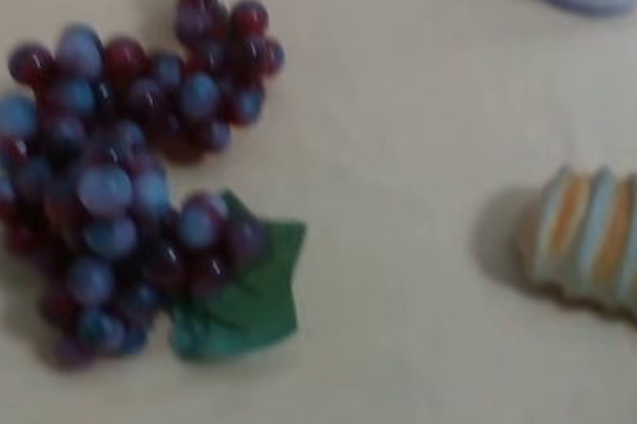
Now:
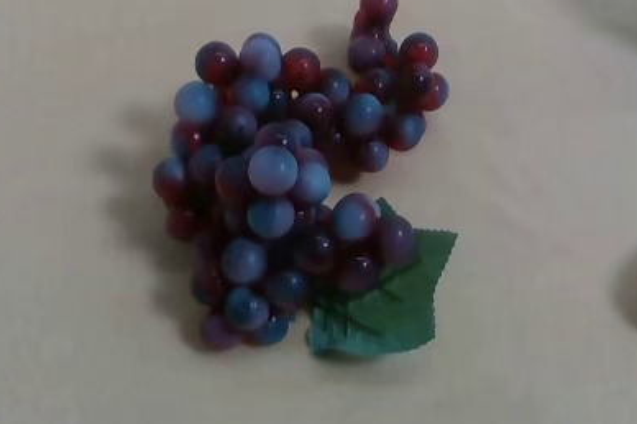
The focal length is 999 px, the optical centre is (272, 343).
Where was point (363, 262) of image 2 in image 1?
[214, 266]
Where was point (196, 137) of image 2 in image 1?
[20, 150]
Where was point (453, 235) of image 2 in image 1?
[304, 226]
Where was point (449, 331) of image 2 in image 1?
[314, 310]
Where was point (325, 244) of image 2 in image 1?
[172, 255]
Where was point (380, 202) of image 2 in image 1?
[225, 196]
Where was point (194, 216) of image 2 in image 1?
[31, 232]
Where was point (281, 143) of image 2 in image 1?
[111, 159]
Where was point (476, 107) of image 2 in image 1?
[316, 62]
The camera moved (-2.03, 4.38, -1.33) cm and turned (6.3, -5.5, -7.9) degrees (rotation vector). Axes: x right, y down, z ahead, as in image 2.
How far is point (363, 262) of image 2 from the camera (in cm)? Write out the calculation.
Match in image 1: (214, 266)
Lens distortion: small
With the camera's turn undone = (214, 266) rotated by (-6.3, 5.5, 7.9) degrees = (313, 375)
Disparity in y = 375 - 262 = 113 px
Pixels from centre = 375 - 343 = 32 px
Depth = (focal length * move down - pixels from centre * move ahead) / disparity = (999 * 4.38 - 32 * (-1.33)) / 113 = (4375.62 - (-42.56)) / 113 = 4418.18 / 113 = 39.1 cm
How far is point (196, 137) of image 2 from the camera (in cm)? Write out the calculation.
Match in image 1: (20, 150)
Lens distortion: small
With the camera's turn undone = (20, 150) rotated by (-6.3, 5.5, 7.9) degrees = (143, 239)
Disparity in y = 239 - 137 = 102 px
Pixels from centre = 239 - 343 = -104 px
Depth = (focal length * move down - pixels from centre * move ahead) / disparity = (999 * 4.38 - (-104) * (-1.33)) / 102 = (4375.62 - 138.32) / 102 = 4237.3 / 102 = 41.5 cm
